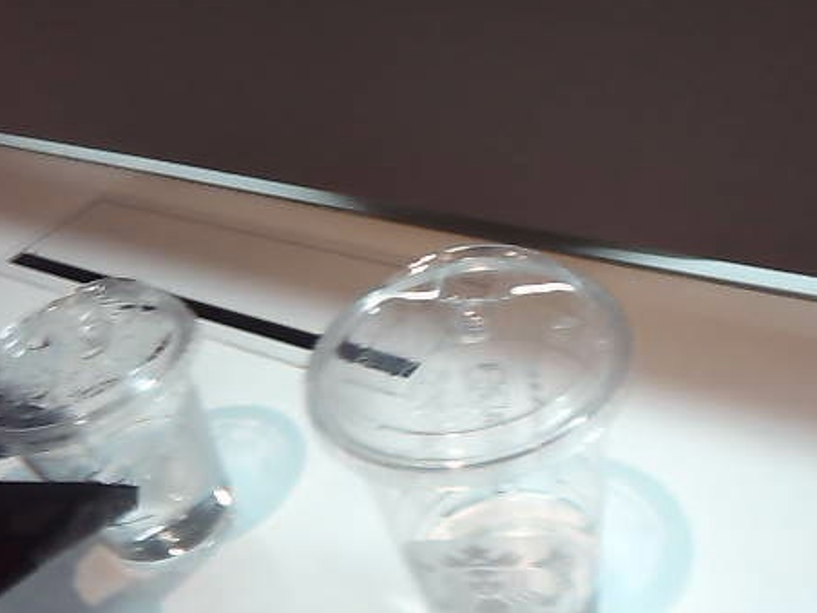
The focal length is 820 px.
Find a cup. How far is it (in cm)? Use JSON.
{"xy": [466, 381], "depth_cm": 22.9}
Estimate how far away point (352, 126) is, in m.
0.520
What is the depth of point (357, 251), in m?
0.570
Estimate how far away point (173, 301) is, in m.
0.348
